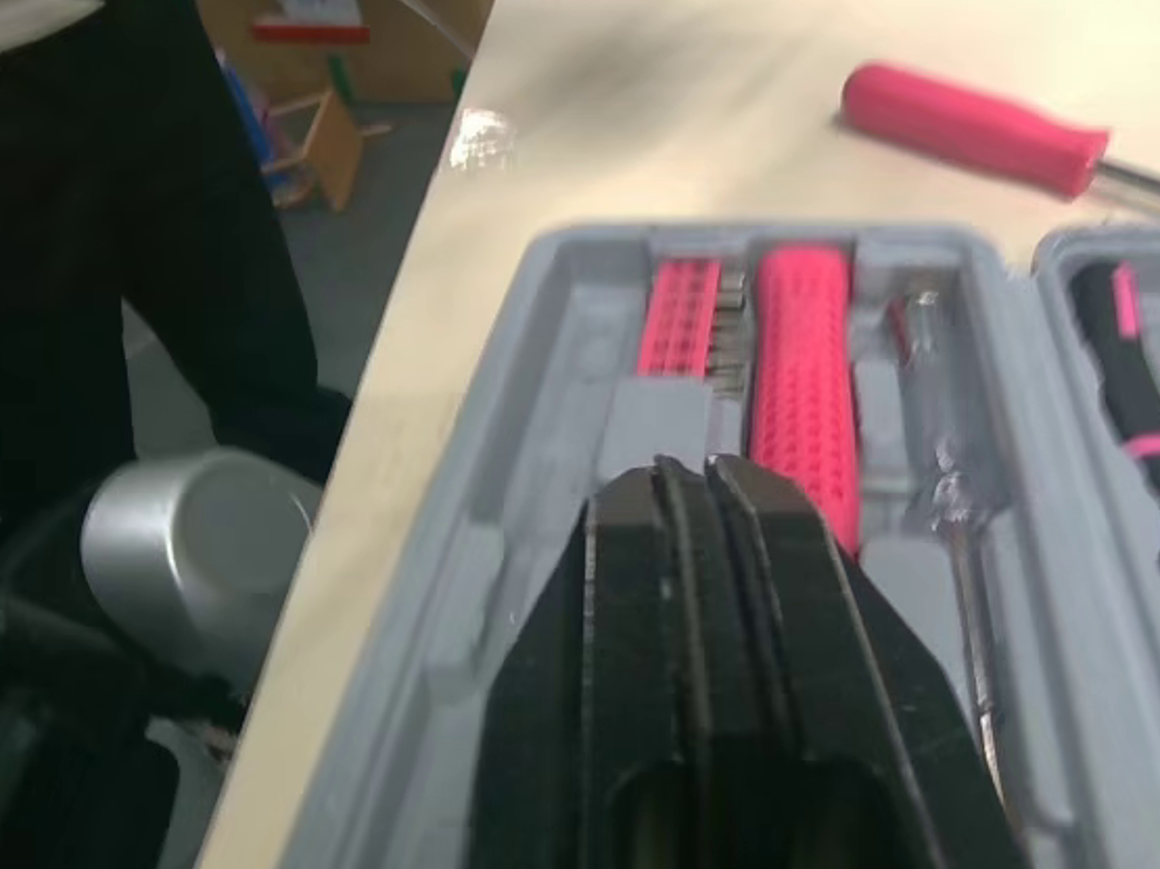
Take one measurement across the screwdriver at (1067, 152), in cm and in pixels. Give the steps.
True size ≈ 2.1 cm
Edges: (1055, 193), (1075, 127)
Size in pixels = sqrt((1075 - 1055)^2 + (193 - 127)^2) = 69 px
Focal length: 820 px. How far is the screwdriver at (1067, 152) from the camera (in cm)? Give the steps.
Depth = focal length * true size / size in pixels = 820 * 2.1 / 69 = 25.0 cm
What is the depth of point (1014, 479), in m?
0.158
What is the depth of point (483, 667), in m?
0.146
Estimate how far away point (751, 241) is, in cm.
21.4
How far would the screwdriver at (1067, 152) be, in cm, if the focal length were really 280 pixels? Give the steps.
Depth = focal length * true size / size in pixels = 280 * 2.1 / 69 = 8.5 cm
